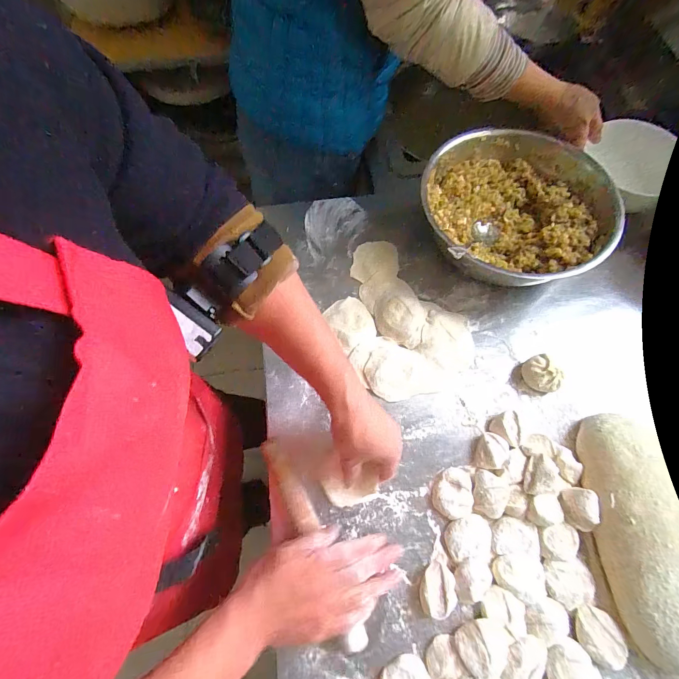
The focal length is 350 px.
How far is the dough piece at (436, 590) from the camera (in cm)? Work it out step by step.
Opposite edges: (434, 560), (441, 620)
Actual span ≈ 6.3 cm
Apparent span = √((441 − 434)² + (620 − 560)²) = 60 px
Depth = focal length × actual span ÷ apparent span = 350 × 6.3 ÷ 60 = 36.8 cm
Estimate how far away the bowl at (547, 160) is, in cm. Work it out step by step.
Opposite edges: (420, 205), (624, 206)
Actual span ≈ 29.7 cm
Apparent span = √((624 − 420)² + (206 − 205)²) = 204 px
Depth = focal length × actual span ÷ apparent span = 350 × 29.7 ÷ 204 = 51.0 cm
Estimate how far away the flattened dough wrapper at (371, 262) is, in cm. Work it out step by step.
Opposite edges: (350, 268), (399, 267)
Actual span ≈ 7.4 cm
Apparent span = √((399 − 350)² + (268 − 267)²) = 49 px
Depth = focal length × actual span ÷ apparent span = 350 × 7.4 ÷ 49 = 52.9 cm
